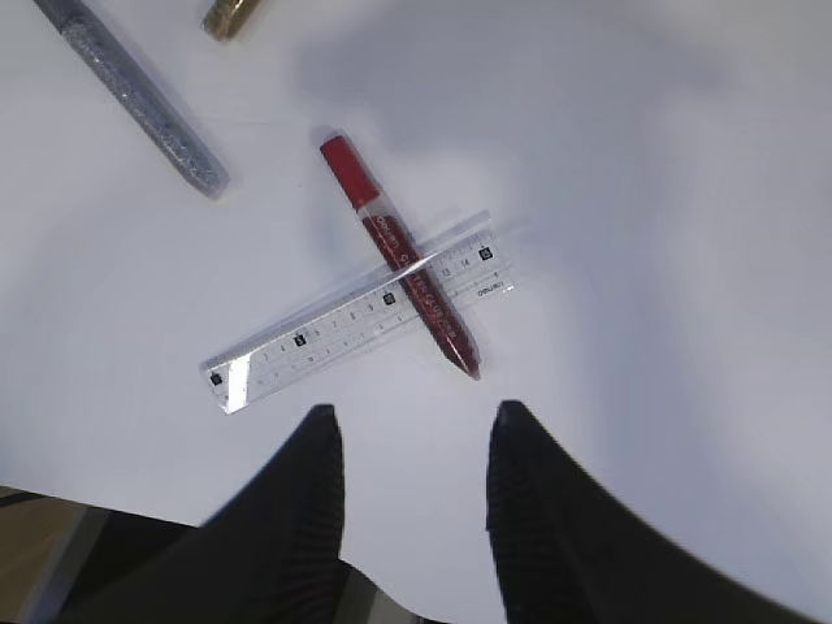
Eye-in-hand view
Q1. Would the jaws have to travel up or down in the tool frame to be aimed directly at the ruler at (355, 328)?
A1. Move the gripper down.

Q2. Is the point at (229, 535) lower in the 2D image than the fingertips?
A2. Yes.

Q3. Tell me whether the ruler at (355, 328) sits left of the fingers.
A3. Yes.

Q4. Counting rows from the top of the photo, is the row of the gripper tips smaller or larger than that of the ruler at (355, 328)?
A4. The row number is larger for the gripper tips.

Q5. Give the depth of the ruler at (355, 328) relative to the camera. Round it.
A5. The ruler at (355, 328) sits about 31 centimetres away.

